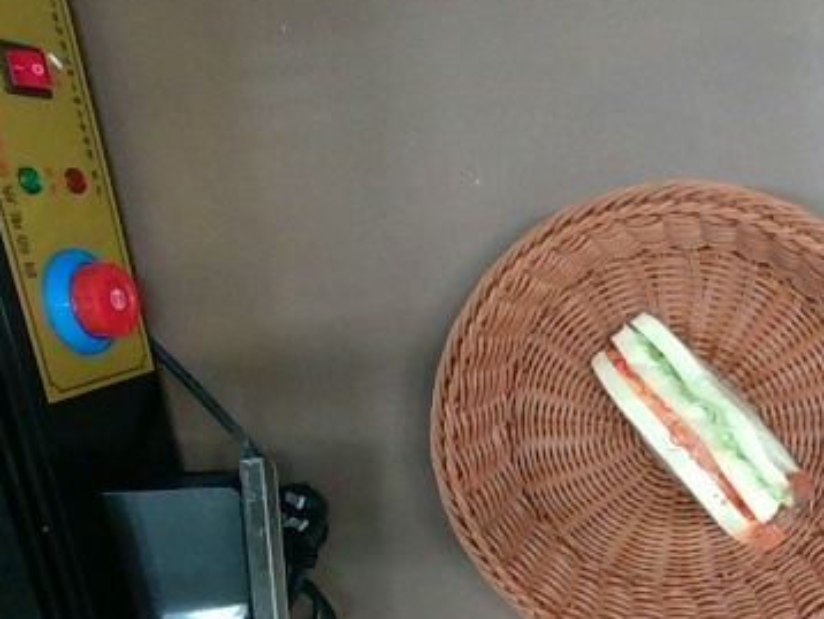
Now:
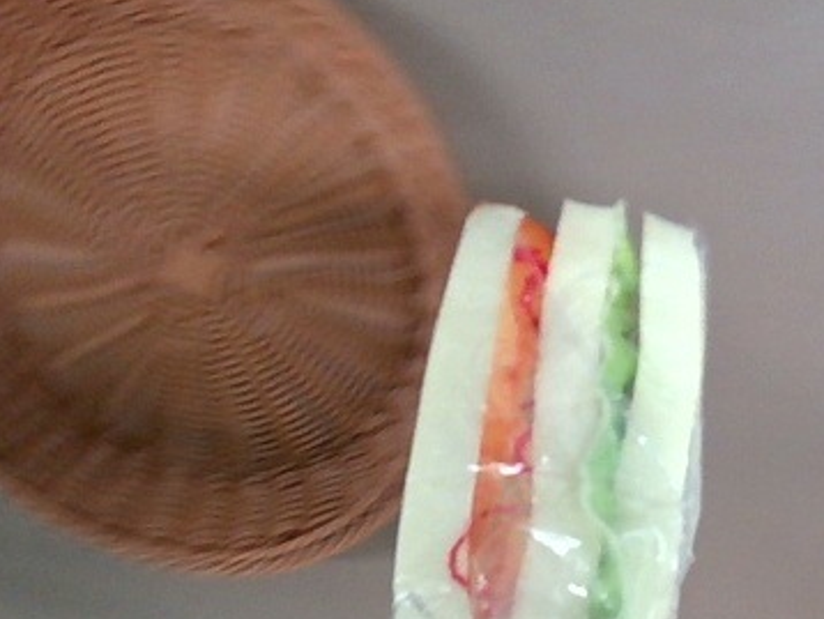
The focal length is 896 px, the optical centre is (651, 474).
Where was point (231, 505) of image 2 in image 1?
[722, 610]
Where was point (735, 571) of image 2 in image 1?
out of view
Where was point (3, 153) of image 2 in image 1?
[533, 372]
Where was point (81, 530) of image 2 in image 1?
out of view
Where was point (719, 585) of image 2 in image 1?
out of view
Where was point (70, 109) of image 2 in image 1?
[583, 329]
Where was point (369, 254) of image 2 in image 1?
[820, 386]
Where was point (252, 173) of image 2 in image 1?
[723, 345]
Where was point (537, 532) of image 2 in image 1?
out of view
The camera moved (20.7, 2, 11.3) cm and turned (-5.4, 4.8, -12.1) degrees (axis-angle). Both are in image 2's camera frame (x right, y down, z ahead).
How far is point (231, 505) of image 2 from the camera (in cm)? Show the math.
In image 1: (722, 610)
Lens distortion: small
Without the rotation = (722, 610) rotated by (5.4, -4.8, 12.1) degrees = (626, 529)
Disparity in x = 626 - 231 = 395 px
Pixels from centre = 626 - 651 = -25 px
Depth = (focal length · move right - pixels from centre · move ahead) / disparity = (896 · 20.7 - (-25) · 11.3) / 395 = (18547.2 - (-282.5)) / 395 = 18829.7 / 395 = 47.7 cm
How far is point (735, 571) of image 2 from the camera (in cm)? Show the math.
In image 1: out of view, so can't triangulate
Depth by eye ≈ 50.3 cm
